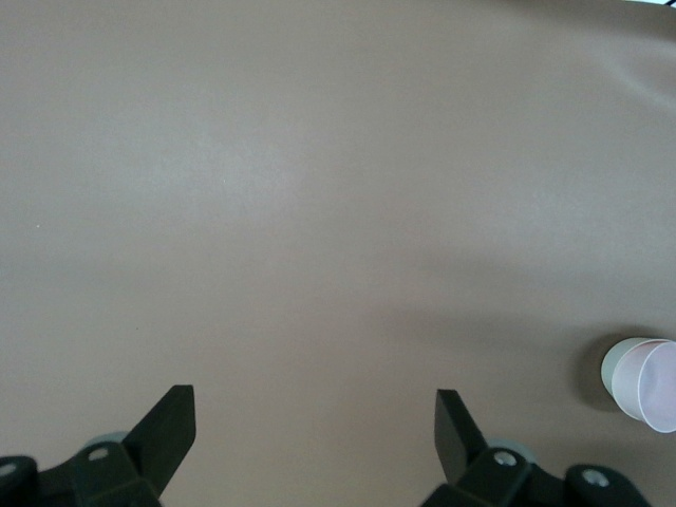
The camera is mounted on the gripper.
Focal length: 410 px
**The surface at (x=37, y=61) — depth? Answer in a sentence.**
The surface at (x=37, y=61) appears at a camera distance of 575 mm.

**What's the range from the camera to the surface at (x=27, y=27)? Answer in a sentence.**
The z-distance from the camera to the surface at (x=27, y=27) is 572 mm.

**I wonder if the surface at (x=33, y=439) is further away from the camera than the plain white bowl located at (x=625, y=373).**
yes

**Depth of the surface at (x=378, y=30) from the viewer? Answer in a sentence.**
The range from the camera to the surface at (x=378, y=30) is 563 mm.

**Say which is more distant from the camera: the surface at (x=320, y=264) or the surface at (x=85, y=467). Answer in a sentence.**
Out of the surface at (x=320, y=264) and the surface at (x=85, y=467), the one further from the camera is the surface at (x=320, y=264).

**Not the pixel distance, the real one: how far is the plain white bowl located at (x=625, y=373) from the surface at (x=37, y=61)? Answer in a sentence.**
The plain white bowl located at (x=625, y=373) and the surface at (x=37, y=61) sit about 920 mm from each other.

